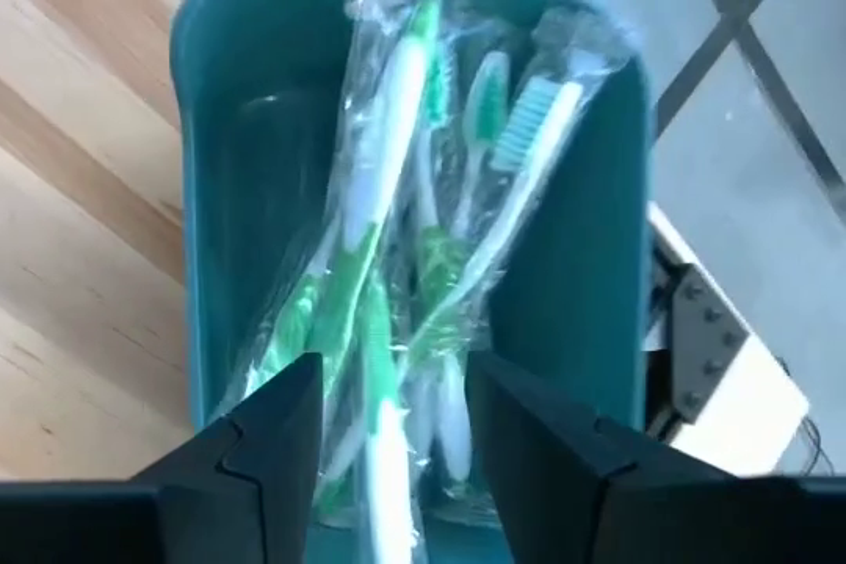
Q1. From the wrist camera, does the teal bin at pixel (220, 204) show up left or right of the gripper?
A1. left

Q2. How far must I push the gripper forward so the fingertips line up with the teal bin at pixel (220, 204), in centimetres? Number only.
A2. 9.2

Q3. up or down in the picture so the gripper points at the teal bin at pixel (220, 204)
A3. up

